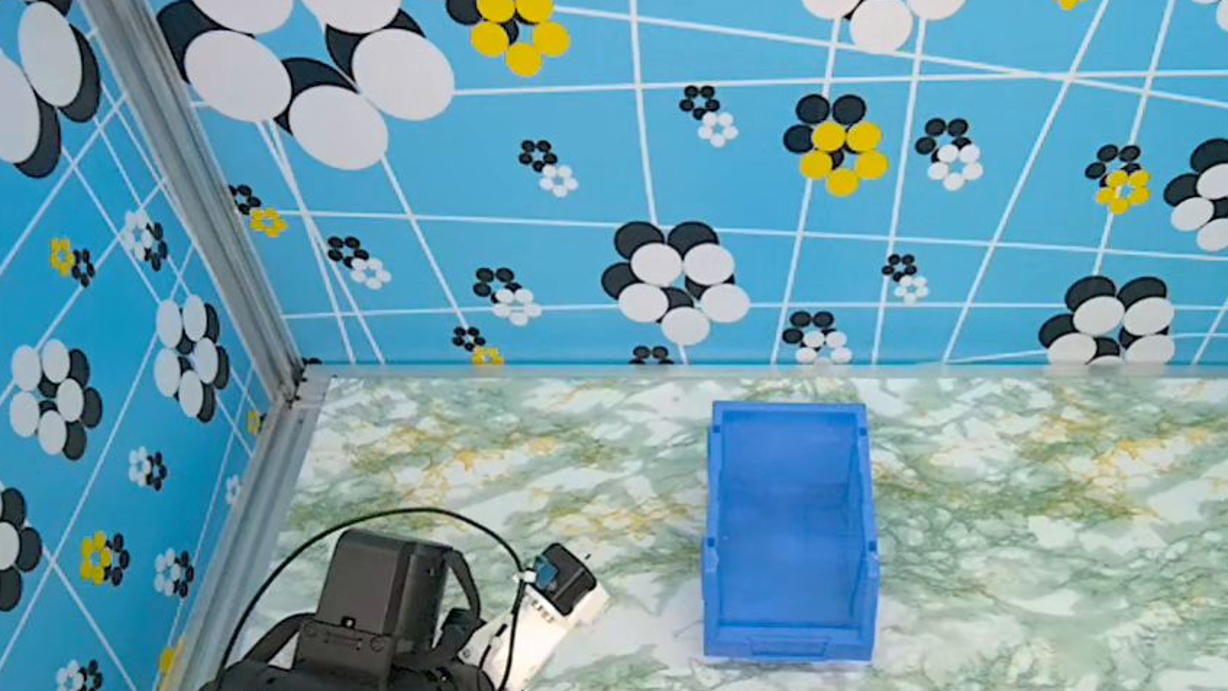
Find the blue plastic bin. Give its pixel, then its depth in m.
(791, 522), 1.095 m
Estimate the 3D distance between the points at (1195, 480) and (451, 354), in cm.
84.3
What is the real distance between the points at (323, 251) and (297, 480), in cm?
24.6
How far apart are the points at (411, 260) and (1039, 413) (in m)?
0.71
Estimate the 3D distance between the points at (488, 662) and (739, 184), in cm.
63.0
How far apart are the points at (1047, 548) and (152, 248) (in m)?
0.92
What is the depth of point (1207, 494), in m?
1.12
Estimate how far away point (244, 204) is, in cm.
109.3
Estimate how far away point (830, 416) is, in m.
1.07
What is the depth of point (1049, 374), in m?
1.24
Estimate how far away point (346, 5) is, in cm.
94.7
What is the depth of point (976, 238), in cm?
112.8
